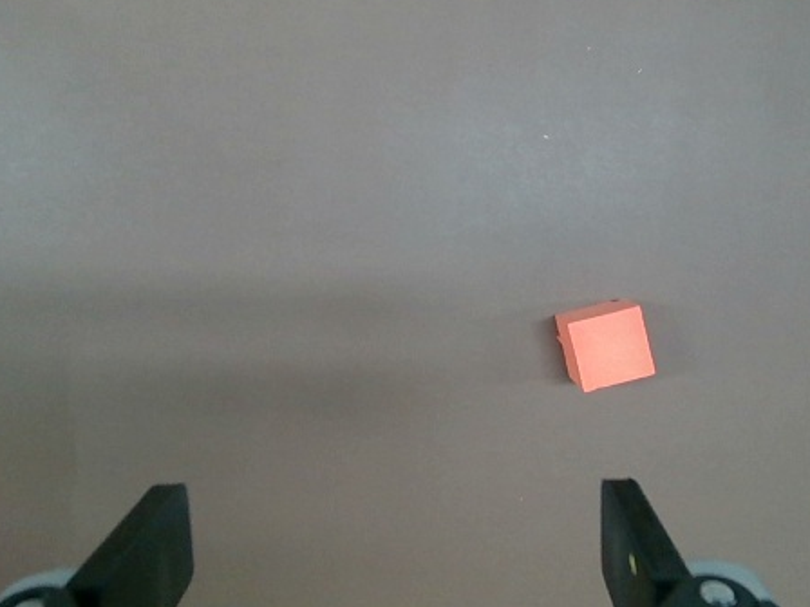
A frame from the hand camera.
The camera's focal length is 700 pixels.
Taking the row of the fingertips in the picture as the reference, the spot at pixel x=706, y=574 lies below it.
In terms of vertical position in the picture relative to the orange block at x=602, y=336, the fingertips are further down.
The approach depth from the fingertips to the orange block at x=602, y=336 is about 39 centimetres.
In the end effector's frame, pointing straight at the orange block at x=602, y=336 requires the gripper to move down.
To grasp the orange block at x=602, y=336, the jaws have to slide right.
